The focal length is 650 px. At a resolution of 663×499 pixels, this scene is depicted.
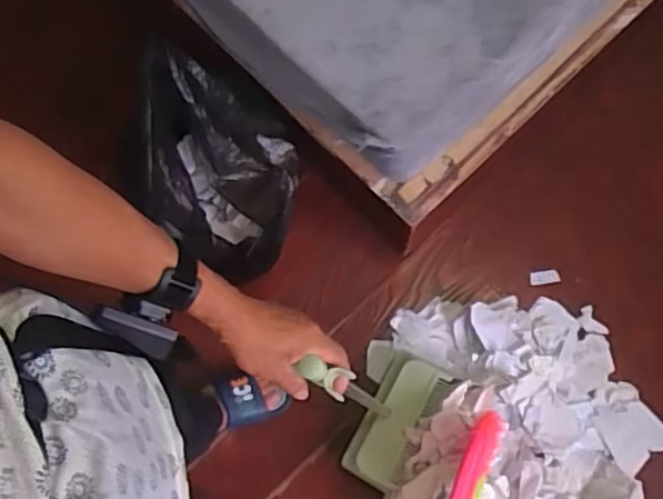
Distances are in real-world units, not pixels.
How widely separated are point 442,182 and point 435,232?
219 millimetres

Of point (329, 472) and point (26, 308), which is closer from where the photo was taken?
point (26, 308)

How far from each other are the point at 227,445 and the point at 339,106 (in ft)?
2.392

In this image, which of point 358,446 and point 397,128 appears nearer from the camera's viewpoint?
point 397,128

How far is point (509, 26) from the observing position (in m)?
1.121

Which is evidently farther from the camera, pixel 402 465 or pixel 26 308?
pixel 402 465

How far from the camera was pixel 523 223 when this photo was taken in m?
1.442

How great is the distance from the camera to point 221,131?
1205 millimetres

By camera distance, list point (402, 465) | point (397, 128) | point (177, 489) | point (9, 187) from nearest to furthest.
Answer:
point (9, 187)
point (177, 489)
point (397, 128)
point (402, 465)

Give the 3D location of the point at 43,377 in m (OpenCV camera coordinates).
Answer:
(-0.184, 0.082, 0.415)

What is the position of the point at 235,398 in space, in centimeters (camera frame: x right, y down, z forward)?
(-19.5, 30.4, 132.8)

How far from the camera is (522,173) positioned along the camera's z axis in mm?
1442

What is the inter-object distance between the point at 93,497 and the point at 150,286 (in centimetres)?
18.0

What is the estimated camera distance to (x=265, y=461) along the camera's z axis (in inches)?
53.30

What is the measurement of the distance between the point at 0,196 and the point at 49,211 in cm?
3.4

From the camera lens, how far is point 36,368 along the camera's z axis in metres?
0.414

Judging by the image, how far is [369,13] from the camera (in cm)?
111.4

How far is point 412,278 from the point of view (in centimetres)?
142.1

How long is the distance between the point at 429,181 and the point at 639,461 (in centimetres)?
70.8

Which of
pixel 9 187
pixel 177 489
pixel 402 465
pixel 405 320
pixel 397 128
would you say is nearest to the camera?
pixel 9 187

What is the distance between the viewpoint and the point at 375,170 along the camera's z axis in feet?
4.067

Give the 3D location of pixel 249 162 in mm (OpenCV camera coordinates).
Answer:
(-160, -169, 1274)

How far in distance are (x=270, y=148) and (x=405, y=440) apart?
2.070 ft
